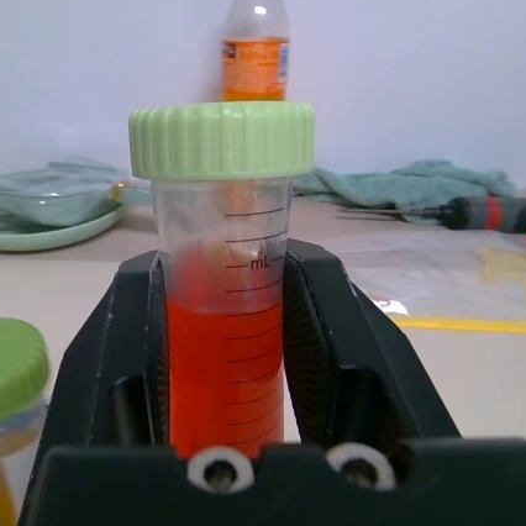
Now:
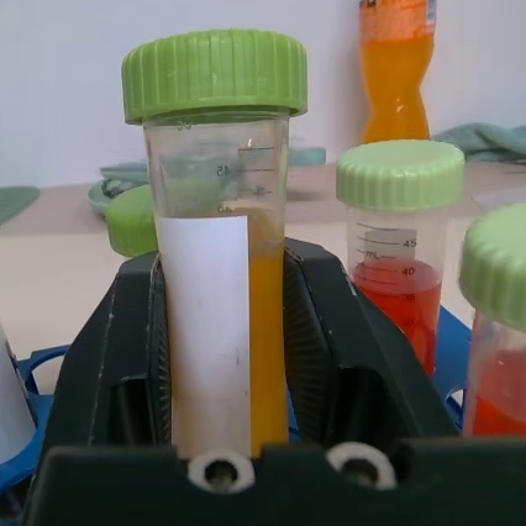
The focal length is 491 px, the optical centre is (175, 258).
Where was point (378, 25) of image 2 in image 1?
[237, 75]
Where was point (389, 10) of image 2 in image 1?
[247, 64]
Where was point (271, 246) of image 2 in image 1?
moved
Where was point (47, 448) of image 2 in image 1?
on the gripper
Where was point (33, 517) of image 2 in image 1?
on the gripper
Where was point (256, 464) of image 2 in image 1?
on the gripper
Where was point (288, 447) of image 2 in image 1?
on the gripper
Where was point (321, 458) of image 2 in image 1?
on the gripper
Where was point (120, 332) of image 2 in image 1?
on the gripper
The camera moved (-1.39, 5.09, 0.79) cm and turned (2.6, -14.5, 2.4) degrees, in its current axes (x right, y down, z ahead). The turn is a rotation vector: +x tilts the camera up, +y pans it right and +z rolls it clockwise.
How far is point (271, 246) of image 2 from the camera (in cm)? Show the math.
In image 1: it moved, so can't triangulate
Depth by eye: about 9.0 cm
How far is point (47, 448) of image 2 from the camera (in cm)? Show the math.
In image 1: it moves with the camera, so can't triangulate
Depth by eye: about 6.5 cm
